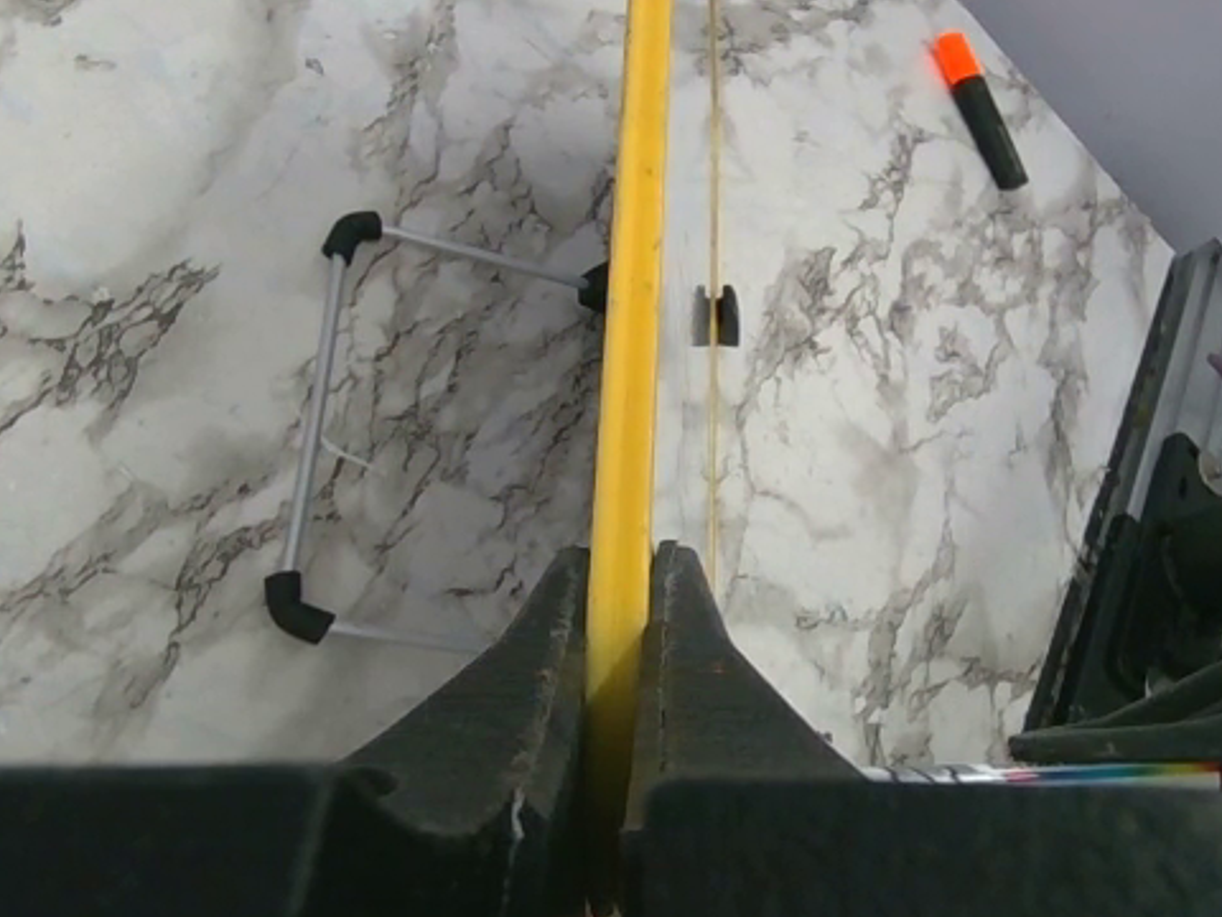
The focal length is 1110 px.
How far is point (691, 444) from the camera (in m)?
0.46
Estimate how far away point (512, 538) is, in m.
0.39
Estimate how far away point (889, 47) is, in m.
0.67
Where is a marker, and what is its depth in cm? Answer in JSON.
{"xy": [950, 49], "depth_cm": 69.5}
